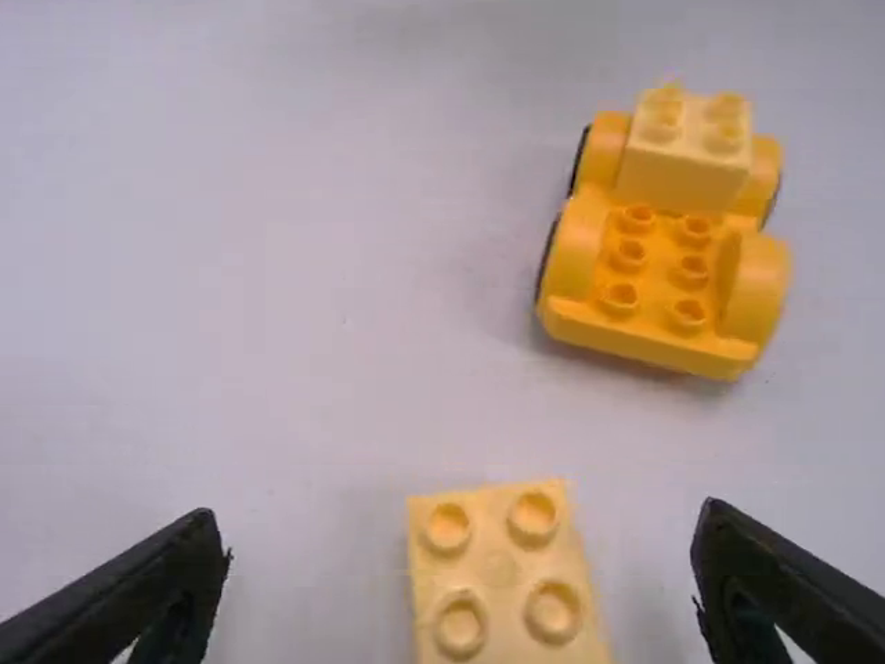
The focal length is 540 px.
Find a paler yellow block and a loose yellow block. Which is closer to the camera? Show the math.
Paler yellow block: pixel (687, 166), depth ~ 14.4 cm
Loose yellow block: pixel (505, 573), depth ~ 9.7 cm
Depths: 9.7 < 14.4
Answer: loose yellow block
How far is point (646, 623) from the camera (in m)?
0.11
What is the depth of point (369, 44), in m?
0.27
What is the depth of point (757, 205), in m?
0.15
